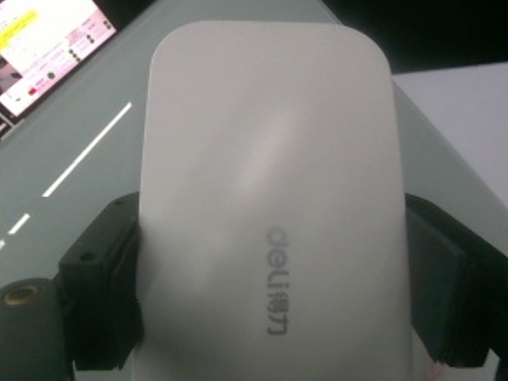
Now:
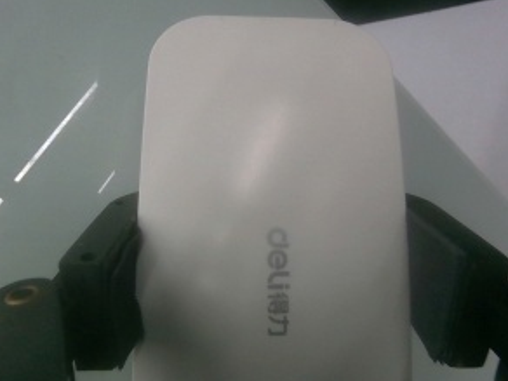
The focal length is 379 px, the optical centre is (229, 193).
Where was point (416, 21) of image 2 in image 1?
[463, 75]
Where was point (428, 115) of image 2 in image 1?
[477, 173]
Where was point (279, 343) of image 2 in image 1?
moved
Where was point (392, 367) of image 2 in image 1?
moved
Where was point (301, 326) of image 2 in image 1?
moved
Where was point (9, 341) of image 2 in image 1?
on the gripper
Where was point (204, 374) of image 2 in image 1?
moved
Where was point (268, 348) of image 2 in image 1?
moved
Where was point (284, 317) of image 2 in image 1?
moved
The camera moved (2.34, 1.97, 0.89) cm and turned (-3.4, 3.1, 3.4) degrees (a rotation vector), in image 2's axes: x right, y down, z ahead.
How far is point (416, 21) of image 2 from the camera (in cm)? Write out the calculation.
In image 1: (463, 75)
Lens distortion: small
Corrected for the turn = (463, 75) rotated by (3.4, -3.1, -3.4) degrees = (432, 41)
Parallax in y = 41 - 21 = 20 px
Pixels from centre = 41 - 193 = -152 px
Depth = (focal length * move down - pixels from centre * move ahead) / parallax = (379 * 1.97 - (-152) * 0.89) / 20 = (746.63 - (-135.28)) / 20 = 881.91 / 20 = 44.1 cm
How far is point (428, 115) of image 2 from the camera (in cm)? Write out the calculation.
In image 1: (477, 173)
Lens distortion: small
Corrected for the turn = (477, 173) rotated by (3.4, -3.1, -3.4) degrees = (448, 138)
Parallax in y = 138 - 115 = 23 px
Pixels from centre = 138 - 193 = -55 px
Depth = (focal length * move down - pixels from centre * move ahead) / parallax = (379 * 1.97 - (-55) * 0.89) / 23 = (746.63 - (-48.95)) / 23 = 795.58 / 23 = 34.6 cm
